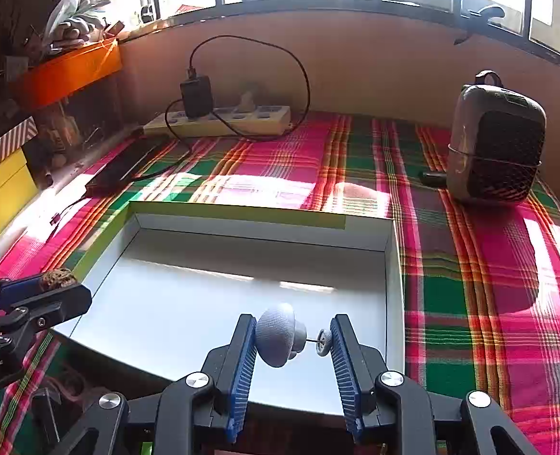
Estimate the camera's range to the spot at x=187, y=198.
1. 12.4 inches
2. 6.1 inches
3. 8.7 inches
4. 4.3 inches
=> 1.
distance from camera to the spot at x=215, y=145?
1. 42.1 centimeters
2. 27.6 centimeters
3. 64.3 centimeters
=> 1.
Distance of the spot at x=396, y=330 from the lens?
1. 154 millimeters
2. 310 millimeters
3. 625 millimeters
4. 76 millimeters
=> 1.
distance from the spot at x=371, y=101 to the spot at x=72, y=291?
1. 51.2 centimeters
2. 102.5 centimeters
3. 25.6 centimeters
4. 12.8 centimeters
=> 1.
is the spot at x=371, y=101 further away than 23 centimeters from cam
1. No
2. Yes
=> 2.
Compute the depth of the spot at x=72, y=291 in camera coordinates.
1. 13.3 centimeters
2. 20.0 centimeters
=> 1.
